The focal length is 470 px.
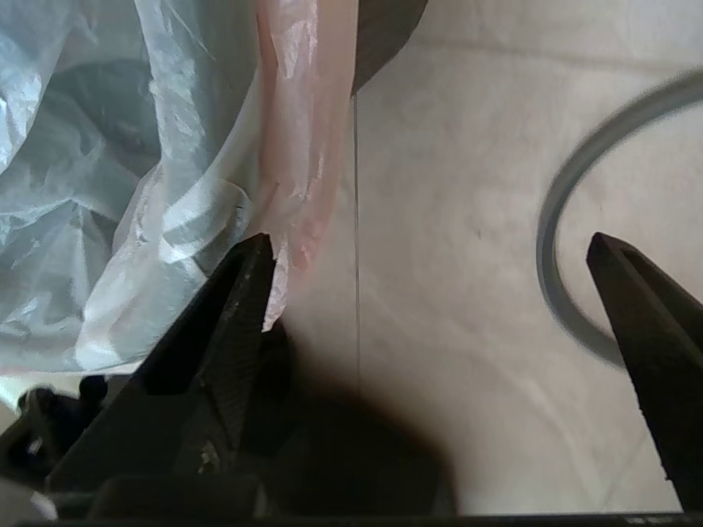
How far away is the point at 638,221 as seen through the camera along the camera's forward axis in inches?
12.95

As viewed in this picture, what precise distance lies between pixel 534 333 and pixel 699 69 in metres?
0.246

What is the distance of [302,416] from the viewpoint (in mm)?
561

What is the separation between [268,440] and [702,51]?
0.507m

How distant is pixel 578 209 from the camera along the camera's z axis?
34.2 cm

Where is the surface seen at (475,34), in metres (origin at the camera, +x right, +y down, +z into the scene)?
(0.083, -0.154, 0.307)

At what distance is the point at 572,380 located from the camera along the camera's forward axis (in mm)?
437

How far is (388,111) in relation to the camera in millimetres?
361

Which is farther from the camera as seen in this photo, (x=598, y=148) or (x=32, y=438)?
(x=32, y=438)

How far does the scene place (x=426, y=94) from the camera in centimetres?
34.3

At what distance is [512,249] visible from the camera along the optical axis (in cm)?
38.5

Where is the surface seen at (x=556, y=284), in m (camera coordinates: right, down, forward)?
(0.173, 0.017, 0.381)

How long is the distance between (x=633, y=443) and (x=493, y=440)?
0.148 m

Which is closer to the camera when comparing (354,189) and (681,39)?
(681,39)

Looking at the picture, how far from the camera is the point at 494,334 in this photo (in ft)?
1.454

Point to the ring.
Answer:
(569, 242)

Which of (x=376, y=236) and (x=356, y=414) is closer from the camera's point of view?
(x=376, y=236)

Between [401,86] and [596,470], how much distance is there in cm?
45.6
